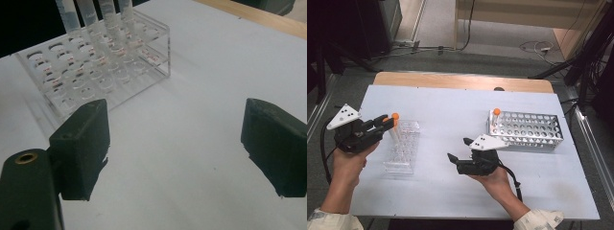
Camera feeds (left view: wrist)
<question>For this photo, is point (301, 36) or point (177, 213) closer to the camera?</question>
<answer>point (177, 213)</answer>
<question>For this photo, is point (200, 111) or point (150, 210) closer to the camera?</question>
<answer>point (150, 210)</answer>
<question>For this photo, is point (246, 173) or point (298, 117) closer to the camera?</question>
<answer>point (246, 173)</answer>
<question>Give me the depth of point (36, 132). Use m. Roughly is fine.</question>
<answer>0.25</answer>
